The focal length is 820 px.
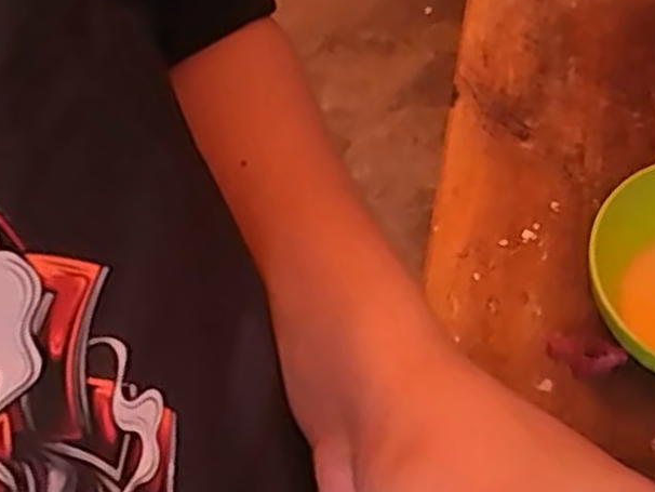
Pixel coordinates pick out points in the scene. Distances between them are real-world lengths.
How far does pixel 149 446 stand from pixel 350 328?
0.217ft

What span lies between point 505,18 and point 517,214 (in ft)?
0.675

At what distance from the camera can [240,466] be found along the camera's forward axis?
0.257 meters

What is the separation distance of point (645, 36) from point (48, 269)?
0.590 meters

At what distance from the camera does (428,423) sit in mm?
211

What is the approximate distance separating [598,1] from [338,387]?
0.564 m

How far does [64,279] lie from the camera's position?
192 mm

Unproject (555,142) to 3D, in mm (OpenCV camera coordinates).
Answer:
(176, -81, 611)

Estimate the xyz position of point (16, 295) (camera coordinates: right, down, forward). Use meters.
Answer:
(-0.061, 0.010, 0.182)

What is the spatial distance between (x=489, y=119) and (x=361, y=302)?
1.373 ft

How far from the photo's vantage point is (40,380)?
0.620 ft

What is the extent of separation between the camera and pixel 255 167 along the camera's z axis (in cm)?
30.9

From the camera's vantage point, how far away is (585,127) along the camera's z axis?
0.610 m

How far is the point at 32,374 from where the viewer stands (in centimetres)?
18.7

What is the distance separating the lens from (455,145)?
0.637 m

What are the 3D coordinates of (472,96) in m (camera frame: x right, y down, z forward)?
(0.120, -0.122, 0.658)

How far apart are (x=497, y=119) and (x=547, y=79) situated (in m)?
0.057

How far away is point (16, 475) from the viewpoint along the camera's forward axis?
0.599 ft
